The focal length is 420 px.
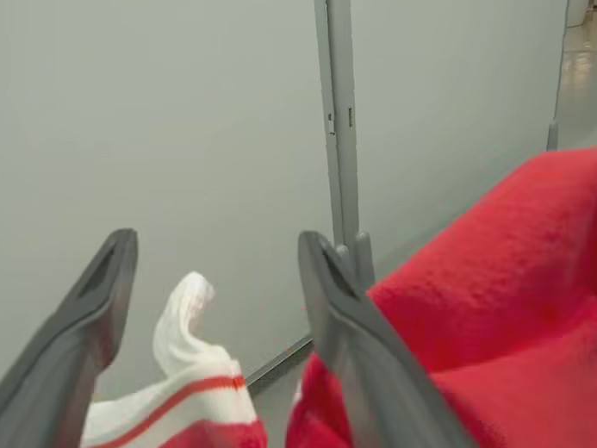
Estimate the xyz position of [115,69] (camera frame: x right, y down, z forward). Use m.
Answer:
(-0.212, -0.186, 0.461)

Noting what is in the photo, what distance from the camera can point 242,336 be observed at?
0.738m

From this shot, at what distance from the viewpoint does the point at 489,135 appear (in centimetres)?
116.3

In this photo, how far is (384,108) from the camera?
84.4 cm

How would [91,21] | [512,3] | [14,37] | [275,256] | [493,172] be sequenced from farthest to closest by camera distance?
[493,172] → [512,3] → [275,256] → [91,21] → [14,37]

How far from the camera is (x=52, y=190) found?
0.443m

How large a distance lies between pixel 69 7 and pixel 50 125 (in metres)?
0.129

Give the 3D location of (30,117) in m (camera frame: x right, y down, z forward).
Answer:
(-0.288, -0.118, 0.405)

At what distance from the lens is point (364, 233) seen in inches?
35.41

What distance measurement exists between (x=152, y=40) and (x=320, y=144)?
358 mm

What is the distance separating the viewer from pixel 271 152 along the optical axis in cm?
68.3

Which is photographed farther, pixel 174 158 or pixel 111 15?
pixel 174 158

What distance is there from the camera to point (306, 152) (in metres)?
0.738

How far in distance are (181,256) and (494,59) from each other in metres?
0.892

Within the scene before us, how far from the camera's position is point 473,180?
1.165m

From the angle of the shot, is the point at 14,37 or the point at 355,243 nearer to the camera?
the point at 14,37

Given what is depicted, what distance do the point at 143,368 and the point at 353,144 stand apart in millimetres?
537
